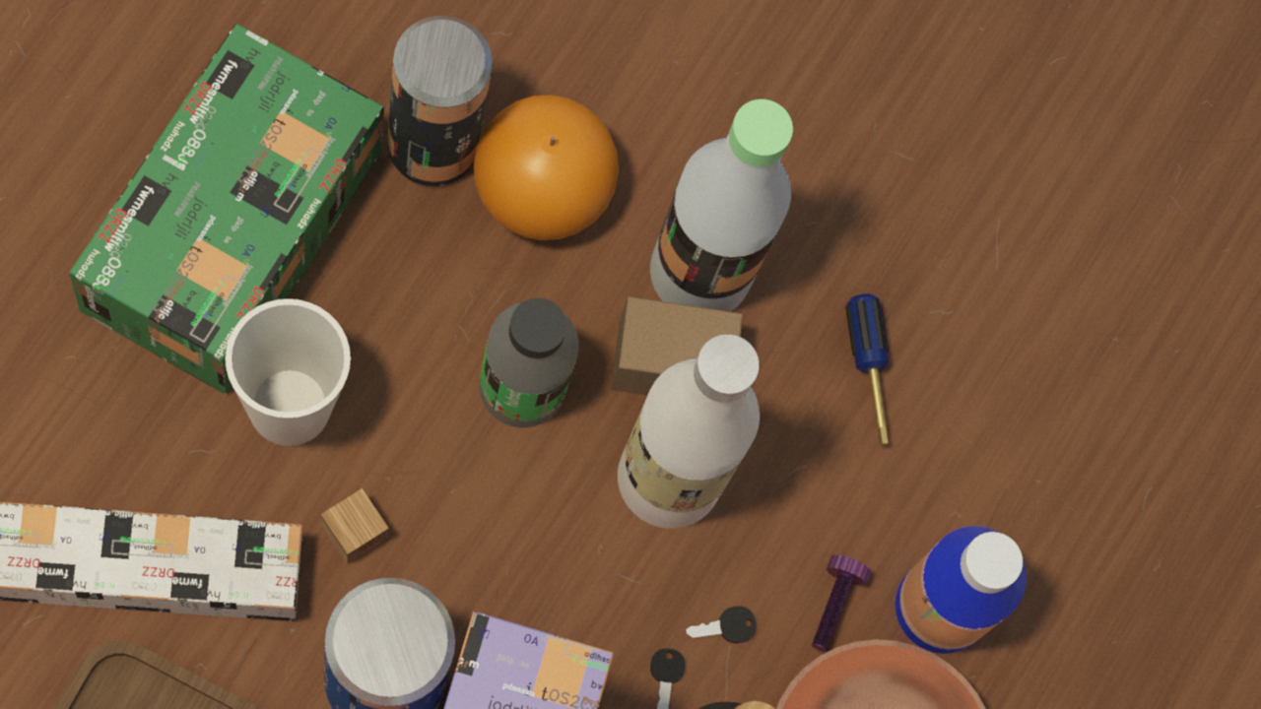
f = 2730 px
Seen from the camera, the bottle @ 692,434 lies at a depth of 1.4 metres.
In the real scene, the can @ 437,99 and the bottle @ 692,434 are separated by 0.2 metres, point to point.
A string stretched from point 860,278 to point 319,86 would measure 0.3 metres.
